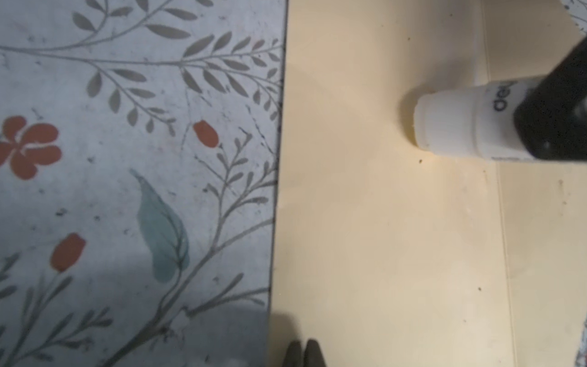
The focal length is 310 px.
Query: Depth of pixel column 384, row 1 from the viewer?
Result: The depth is 0.138 meters.
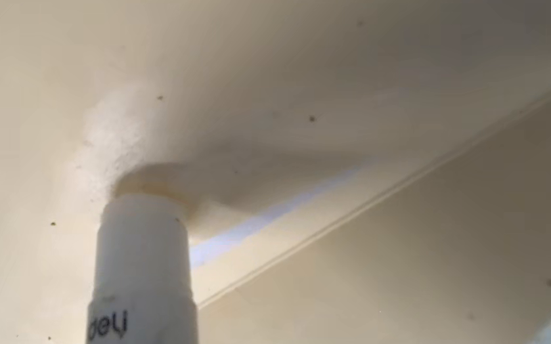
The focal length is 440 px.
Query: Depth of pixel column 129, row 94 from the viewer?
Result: The depth is 0.100 meters.
